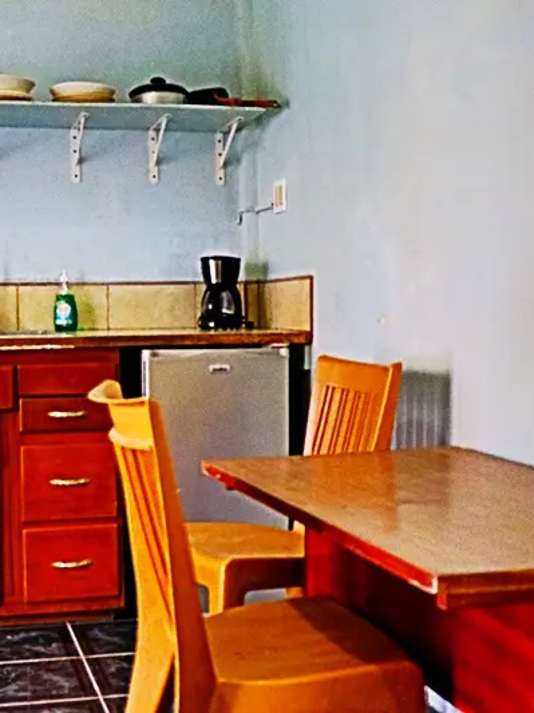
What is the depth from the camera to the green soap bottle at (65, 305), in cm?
377.3
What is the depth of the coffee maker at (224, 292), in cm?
366.4
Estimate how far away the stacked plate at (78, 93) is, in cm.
356.2
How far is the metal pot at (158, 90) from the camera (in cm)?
361.1
